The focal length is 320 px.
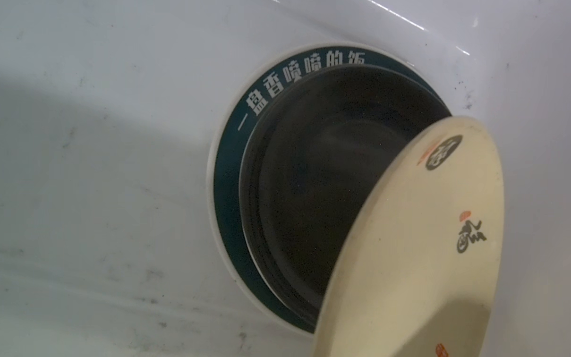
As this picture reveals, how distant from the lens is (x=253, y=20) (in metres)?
0.224

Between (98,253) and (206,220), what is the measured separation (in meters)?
0.061

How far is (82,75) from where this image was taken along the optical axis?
20.3cm

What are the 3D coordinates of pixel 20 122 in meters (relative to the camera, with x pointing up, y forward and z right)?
(0.028, 0.195, -0.147)

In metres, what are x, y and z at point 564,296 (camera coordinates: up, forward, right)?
(-0.056, 0.145, 0.142)

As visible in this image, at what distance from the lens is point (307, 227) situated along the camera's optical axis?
17.4 centimetres

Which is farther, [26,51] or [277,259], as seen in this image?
[26,51]

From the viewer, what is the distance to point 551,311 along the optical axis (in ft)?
0.489

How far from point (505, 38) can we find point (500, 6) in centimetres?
2.2

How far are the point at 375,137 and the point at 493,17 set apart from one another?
0.417 ft

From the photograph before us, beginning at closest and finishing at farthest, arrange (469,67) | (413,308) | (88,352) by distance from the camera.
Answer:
(413,308) < (88,352) < (469,67)

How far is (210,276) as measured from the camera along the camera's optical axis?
19.6cm

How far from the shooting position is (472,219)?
13.8 cm

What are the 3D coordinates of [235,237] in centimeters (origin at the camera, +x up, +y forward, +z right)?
(-3.2, 18.1, -2.7)

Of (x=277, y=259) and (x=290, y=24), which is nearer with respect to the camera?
(x=277, y=259)

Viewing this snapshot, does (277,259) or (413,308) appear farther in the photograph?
(277,259)

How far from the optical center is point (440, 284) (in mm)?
140

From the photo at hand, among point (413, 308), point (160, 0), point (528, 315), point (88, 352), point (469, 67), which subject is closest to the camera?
point (413, 308)

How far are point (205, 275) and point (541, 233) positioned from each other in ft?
0.654

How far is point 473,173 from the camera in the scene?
0.127 metres

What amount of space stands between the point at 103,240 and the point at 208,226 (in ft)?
0.189

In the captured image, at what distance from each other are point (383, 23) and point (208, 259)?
0.198 meters

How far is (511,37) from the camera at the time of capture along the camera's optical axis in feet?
0.707
